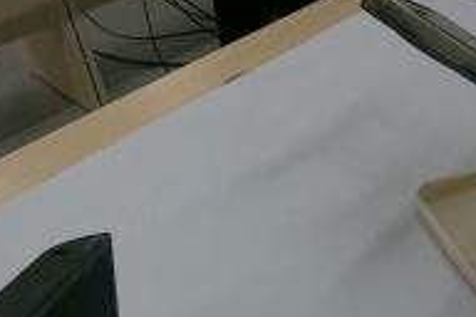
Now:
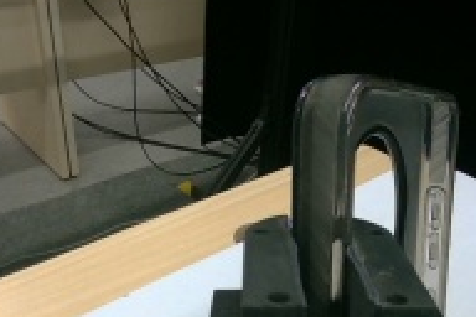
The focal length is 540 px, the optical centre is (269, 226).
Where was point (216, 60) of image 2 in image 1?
out of view
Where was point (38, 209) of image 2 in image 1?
hidden
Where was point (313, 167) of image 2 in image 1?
moved
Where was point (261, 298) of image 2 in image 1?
on the gripper
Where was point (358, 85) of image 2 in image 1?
moved
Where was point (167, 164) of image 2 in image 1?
hidden
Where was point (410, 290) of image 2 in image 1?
on the gripper
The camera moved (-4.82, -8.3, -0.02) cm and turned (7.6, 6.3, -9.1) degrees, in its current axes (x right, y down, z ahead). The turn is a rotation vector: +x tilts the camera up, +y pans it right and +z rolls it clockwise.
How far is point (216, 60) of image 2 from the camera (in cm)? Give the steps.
Match in image 1: out of view, so can't triangulate
Depth: about 149.7 cm
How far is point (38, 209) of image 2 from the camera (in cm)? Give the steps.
Match in image 1: hidden, so can't triangulate
Depth: about 162.6 cm
